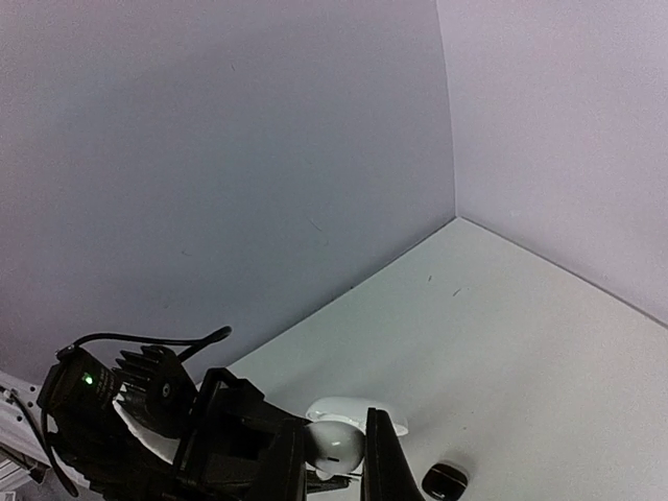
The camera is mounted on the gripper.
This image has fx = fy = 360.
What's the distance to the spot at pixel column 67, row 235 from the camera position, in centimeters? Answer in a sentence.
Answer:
The camera is separated from the spot at pixel column 67, row 235 by 38.5 cm.
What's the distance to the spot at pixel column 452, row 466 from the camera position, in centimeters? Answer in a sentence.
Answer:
The camera is separated from the spot at pixel column 452, row 466 by 38.4 cm.
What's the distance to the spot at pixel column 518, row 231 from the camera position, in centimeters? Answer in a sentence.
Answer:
The camera is separated from the spot at pixel column 518, row 231 by 67.4 cm.
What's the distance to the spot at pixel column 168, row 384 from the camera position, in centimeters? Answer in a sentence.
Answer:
The camera is separated from the spot at pixel column 168, row 384 by 15.7 cm.
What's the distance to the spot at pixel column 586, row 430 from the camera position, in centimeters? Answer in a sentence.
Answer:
The camera is separated from the spot at pixel column 586, row 430 by 35.6 cm.
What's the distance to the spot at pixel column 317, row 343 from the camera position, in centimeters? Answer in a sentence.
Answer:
The camera is separated from the spot at pixel column 317, row 343 by 59.9 cm.
